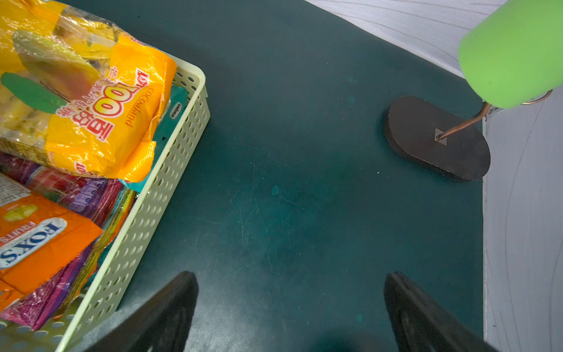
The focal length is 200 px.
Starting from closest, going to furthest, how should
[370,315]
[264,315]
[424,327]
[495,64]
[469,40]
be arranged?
[424,327]
[495,64]
[469,40]
[264,315]
[370,315]

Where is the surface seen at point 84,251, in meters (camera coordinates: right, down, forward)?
(-0.210, 0.076, 0.203)

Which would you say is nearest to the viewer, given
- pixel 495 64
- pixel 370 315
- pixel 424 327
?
pixel 424 327

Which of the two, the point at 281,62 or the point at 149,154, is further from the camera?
the point at 281,62

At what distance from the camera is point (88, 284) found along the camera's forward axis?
207 millimetres

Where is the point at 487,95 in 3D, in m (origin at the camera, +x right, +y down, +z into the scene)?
(0.194, -0.069, 0.190)

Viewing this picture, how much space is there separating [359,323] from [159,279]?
282 millimetres

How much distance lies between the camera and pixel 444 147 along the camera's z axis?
381 mm

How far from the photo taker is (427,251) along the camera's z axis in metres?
0.34

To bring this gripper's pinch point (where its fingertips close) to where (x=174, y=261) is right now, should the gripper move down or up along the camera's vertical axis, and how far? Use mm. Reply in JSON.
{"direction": "down", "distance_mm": 60}

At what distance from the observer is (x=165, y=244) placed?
263 mm

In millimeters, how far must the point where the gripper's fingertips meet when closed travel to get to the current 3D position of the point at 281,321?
221

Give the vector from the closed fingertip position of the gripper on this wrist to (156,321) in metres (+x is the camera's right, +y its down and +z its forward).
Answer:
(-0.046, -0.003, -0.027)

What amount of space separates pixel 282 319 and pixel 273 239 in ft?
0.33

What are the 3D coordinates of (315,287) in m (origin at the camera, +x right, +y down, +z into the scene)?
(0.042, 0.156, 0.288)

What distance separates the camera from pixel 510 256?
36.9 cm

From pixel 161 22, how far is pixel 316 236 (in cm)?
43.7

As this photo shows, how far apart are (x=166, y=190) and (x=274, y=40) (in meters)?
0.33

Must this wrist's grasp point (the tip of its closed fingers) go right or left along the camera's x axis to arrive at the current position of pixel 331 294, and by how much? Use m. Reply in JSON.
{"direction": "right", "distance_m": 0.065}

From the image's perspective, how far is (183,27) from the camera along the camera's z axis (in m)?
0.36

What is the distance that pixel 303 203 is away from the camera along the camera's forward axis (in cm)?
31.6

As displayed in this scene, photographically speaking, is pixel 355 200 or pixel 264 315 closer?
pixel 264 315

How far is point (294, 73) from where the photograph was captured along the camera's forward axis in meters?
0.38

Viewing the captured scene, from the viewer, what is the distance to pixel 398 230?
338 mm

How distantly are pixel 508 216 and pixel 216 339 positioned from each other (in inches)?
22.13

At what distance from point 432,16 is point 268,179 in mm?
444

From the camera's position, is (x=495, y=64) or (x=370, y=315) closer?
(x=495, y=64)
